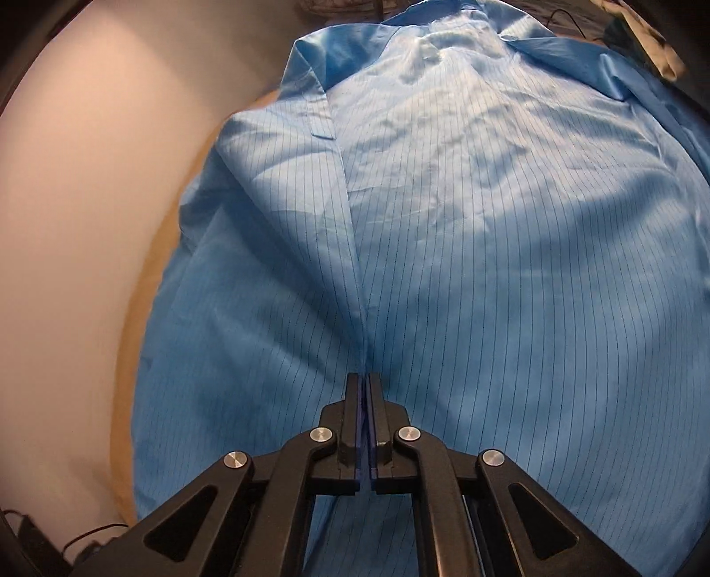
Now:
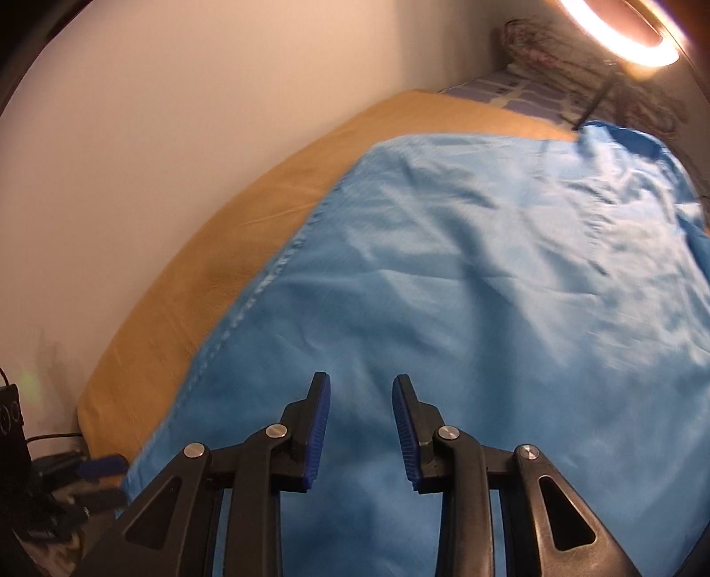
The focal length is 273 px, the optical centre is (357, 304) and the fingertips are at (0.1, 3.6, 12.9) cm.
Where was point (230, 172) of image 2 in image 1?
[123, 277]
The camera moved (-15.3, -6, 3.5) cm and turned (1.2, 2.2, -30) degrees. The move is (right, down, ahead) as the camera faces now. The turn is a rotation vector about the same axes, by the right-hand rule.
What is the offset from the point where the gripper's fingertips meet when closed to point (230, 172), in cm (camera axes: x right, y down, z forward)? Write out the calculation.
Same point in image 1: (123, 277)
Lens distortion: too large to triangulate
Estimated depth ≈ 25.8 cm
Right of the camera ≈ -14.3 cm
Down from the camera ≈ -14.9 cm
Offset = (right, down, depth) - fingertips = (-14.3, -14.9, 25.8) - (0.1, 3.6, 12.9) = (-14.4, -18.5, 12.9) cm
Between the fingers? no
